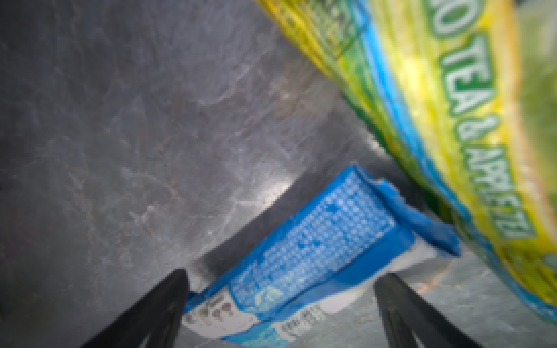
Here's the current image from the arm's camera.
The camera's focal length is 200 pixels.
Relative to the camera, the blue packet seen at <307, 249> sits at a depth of 7 cm.
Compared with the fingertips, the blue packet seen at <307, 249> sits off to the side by 1 cm right.
